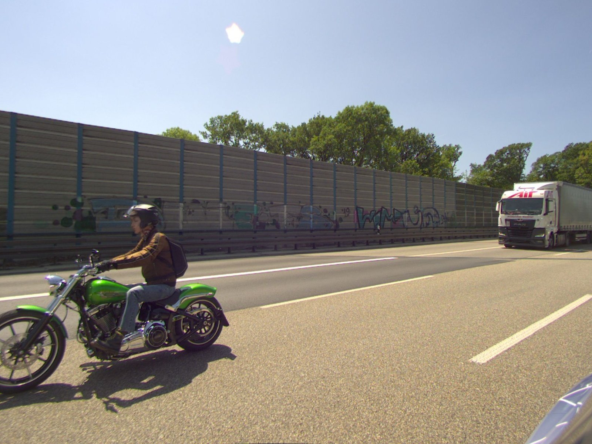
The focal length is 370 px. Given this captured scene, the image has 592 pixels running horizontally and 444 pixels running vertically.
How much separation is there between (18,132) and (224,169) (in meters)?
8.07

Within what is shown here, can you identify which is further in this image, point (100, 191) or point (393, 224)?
point (393, 224)

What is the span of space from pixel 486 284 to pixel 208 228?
37.8 feet

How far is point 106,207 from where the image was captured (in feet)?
44.8

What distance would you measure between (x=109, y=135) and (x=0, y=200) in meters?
4.21

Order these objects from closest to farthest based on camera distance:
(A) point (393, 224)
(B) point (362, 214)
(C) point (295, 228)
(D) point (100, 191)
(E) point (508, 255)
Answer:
(D) point (100, 191), (E) point (508, 255), (C) point (295, 228), (B) point (362, 214), (A) point (393, 224)

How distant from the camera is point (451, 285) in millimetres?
8893

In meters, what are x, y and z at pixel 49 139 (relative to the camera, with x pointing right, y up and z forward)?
(-8.63, 2.79, 12.41)

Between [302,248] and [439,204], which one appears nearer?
[302,248]

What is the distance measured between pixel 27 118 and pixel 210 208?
755 cm

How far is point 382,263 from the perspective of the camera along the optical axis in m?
13.2

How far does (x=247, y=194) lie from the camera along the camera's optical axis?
1814 centimetres

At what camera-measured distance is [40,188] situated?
12190mm

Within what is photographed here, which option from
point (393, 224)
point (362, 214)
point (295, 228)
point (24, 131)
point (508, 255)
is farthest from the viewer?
point (393, 224)

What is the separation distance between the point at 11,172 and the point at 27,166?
20.0 inches

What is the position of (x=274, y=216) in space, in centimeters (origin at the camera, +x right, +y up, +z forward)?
(-114, 27, 1930)

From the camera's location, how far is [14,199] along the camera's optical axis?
38.3 feet

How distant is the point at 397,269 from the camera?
11445mm

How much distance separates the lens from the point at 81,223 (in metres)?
13.1

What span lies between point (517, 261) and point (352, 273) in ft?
26.1

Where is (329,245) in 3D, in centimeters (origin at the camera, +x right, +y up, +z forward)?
(194, -132, 2157)

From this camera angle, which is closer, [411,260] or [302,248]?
[411,260]

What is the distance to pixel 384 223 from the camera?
2590 centimetres
